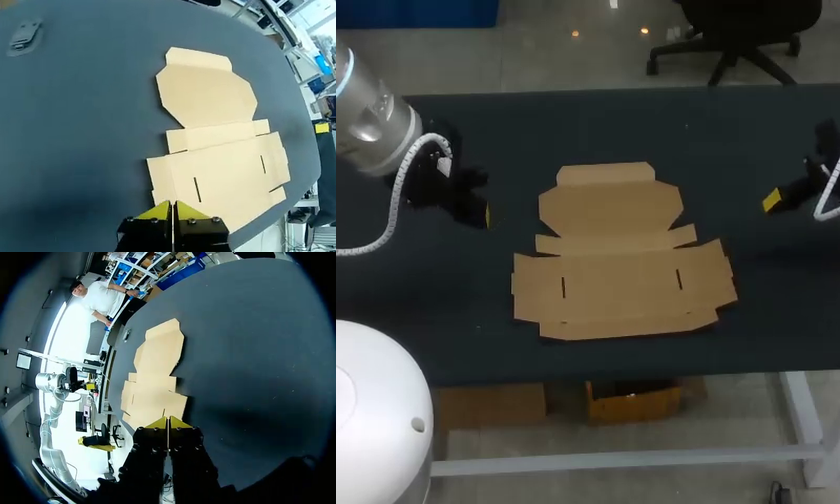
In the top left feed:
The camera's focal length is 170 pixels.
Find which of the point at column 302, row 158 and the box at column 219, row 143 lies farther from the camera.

The point at column 302, row 158.

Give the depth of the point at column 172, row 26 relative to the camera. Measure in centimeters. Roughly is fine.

Roughly 39 centimeters from the viewpoint.

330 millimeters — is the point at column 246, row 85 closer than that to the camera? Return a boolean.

false

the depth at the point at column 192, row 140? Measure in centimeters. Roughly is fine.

Around 30 centimeters.

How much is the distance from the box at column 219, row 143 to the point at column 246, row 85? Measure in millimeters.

Best guess: 203 millimeters.

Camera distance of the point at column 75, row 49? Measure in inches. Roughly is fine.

About 11 inches.

